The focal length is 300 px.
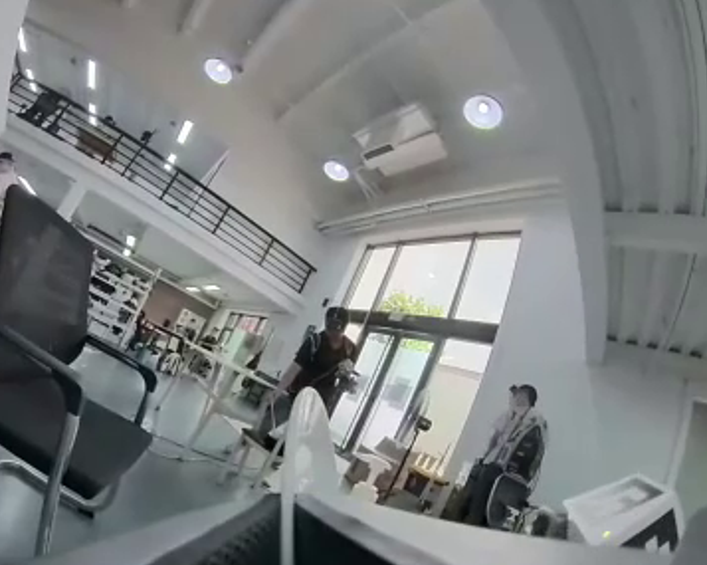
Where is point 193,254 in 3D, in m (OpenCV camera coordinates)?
(-3.136, -0.662, 5.464)

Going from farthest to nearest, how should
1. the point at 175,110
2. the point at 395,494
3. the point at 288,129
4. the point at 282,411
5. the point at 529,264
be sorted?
1. the point at 288,129
2. the point at 175,110
3. the point at 529,264
4. the point at 395,494
5. the point at 282,411

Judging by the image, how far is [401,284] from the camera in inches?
234.07

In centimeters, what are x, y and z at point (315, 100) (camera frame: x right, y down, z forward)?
(-58.6, -356.7, 560.0)

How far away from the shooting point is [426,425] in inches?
124.46

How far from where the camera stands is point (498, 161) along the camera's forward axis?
17.163 feet

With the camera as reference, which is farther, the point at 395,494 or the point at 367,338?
the point at 367,338

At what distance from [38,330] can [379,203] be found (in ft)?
21.431

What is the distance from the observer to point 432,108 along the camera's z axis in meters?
5.012

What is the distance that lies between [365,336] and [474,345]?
2.101 m

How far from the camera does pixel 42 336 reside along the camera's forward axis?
566mm

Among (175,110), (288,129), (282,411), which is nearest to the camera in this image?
(282,411)

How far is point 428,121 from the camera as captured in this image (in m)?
4.689

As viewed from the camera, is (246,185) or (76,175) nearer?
(76,175)

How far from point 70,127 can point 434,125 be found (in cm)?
638.6

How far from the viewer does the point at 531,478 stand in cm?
200.8

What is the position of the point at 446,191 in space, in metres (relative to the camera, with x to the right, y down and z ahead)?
(1.701, -1.668, 5.587)

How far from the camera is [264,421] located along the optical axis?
1.857 metres

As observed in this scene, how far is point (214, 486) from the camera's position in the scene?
1.412 m

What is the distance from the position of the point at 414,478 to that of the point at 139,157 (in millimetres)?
7028

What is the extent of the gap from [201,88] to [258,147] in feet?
5.649

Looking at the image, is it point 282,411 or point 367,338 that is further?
point 367,338

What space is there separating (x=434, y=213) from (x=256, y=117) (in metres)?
4.148
